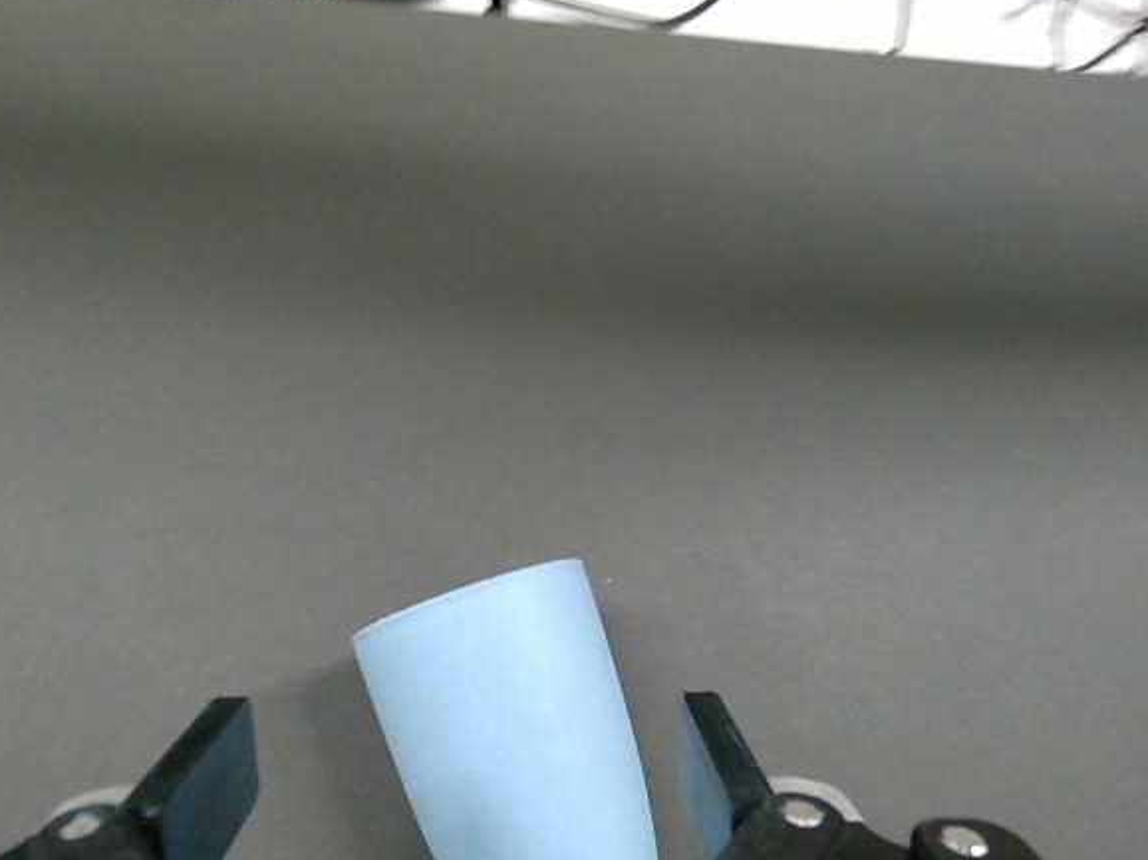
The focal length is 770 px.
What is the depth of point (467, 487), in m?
0.31
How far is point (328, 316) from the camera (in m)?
0.33
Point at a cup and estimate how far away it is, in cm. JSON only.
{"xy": [513, 747], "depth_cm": 20.5}
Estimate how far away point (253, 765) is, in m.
0.15
